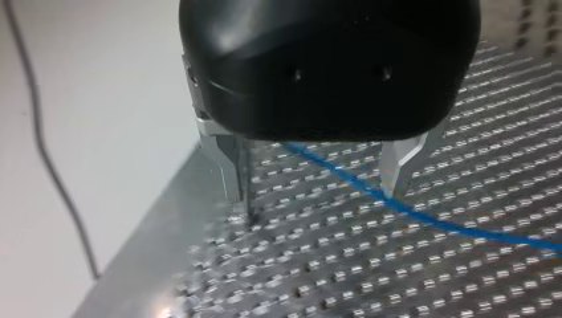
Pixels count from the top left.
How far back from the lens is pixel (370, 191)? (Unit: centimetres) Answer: About 33.0 centimetres.
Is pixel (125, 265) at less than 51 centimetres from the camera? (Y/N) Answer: Y.
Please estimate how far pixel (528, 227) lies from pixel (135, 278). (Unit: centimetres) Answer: About 30.0 centimetres.
